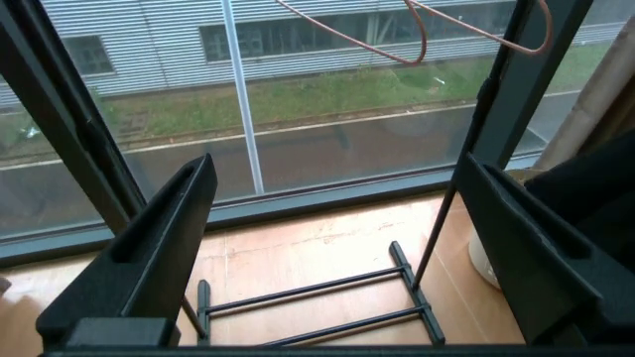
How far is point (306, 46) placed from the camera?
1034mm

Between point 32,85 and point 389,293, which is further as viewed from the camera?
point 389,293

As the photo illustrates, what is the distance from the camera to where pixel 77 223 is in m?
1.33

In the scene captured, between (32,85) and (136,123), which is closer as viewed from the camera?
(32,85)

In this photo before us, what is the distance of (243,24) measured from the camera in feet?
3.13

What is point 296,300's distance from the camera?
116.1 cm

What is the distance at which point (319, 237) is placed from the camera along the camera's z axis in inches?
53.35

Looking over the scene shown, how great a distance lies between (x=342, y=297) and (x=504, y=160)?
2.886 ft

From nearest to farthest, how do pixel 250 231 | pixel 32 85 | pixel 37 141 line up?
pixel 32 85 < pixel 37 141 < pixel 250 231

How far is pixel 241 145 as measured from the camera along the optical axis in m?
1.24

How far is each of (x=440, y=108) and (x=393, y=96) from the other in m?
0.23

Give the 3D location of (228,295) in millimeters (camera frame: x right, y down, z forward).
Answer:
(-312, 426, 1178)

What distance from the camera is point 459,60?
1186 mm

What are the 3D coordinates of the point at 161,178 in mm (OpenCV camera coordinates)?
(-597, -3, 1260)

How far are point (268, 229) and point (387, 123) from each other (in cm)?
66.8

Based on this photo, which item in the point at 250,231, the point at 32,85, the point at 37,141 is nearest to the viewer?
the point at 32,85

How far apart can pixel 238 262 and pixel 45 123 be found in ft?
2.50

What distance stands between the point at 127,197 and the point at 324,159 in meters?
0.75

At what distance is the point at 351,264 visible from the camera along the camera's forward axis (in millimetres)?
1264

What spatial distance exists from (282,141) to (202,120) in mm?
303

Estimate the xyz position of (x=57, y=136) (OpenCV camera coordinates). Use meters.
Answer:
(-0.692, -0.114, 0.863)

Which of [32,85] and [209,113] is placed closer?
[32,85]

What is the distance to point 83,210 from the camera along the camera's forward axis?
1.29 m
